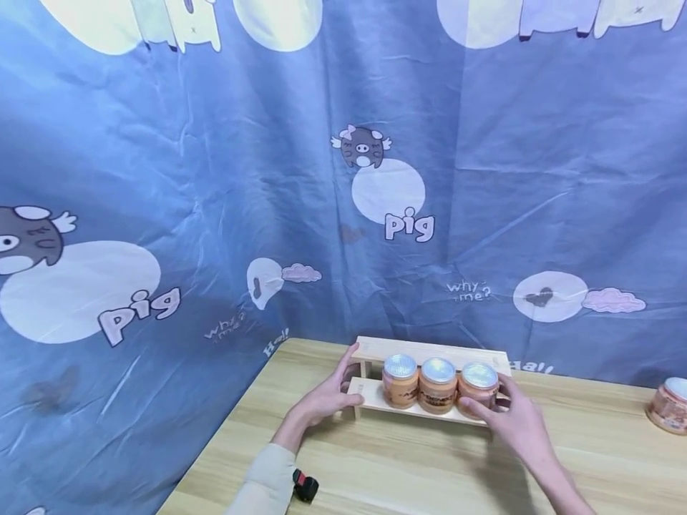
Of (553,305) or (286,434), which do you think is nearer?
(286,434)

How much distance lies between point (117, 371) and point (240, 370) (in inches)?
12.40

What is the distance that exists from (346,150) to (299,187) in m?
0.115

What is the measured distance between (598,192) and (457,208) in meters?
0.212

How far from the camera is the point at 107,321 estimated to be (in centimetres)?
39.9

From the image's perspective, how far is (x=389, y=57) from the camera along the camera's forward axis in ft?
1.625

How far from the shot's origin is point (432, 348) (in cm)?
67.2

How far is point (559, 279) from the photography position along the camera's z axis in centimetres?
60.7

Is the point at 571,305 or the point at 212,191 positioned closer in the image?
the point at 212,191

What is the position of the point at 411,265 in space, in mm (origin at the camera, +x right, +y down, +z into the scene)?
(142, 18, 691)

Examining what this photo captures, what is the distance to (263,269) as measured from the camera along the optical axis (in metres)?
0.720

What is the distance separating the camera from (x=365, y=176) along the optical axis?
60.6 centimetres

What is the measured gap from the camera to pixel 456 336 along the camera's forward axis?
0.738 m

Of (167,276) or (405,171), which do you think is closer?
(167,276)

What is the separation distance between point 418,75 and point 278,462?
0.678 m

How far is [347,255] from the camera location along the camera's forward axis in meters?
0.701

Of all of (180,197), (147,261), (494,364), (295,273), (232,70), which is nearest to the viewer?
(147,261)

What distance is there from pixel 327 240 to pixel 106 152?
0.422 m

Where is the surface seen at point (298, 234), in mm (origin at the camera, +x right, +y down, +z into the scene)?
(-93, -52, 691)

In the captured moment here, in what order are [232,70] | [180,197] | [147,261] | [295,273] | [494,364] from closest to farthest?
[147,261] → [180,197] → [232,70] → [494,364] → [295,273]

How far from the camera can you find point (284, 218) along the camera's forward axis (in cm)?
67.5

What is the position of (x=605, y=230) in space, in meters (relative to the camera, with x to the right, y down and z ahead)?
(0.428, -0.049, 0.529)

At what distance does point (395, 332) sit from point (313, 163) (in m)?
0.468
